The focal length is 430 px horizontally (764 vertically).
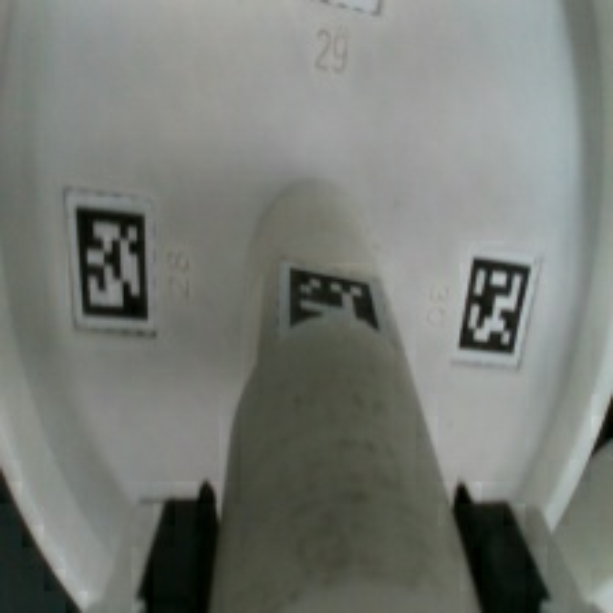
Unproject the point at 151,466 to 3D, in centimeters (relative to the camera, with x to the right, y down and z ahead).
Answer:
(-5.7, 3.3, 15.4)

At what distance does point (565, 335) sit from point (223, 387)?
0.395 feet

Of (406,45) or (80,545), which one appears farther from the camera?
(80,545)

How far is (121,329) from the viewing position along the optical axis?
0.463ft

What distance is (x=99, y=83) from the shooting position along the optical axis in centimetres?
12.3

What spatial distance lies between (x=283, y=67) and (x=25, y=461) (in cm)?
10.9

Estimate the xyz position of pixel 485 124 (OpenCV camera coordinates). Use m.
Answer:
(0.054, -0.031, 0.134)

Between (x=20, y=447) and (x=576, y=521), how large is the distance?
194 mm

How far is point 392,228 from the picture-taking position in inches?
5.51

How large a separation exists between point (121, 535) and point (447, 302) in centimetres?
12.6

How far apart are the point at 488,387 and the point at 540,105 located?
57mm

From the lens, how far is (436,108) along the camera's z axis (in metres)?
0.131

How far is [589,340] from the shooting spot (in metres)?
0.148

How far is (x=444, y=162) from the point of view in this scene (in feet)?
0.446

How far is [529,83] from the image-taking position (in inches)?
5.18

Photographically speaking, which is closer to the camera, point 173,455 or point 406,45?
point 406,45

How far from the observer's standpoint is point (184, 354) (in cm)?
14.5

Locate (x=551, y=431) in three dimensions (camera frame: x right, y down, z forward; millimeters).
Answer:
(88, 27, 160)

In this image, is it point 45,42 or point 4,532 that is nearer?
point 45,42

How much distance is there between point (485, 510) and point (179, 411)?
10.4 cm

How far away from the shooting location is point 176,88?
4.92 inches
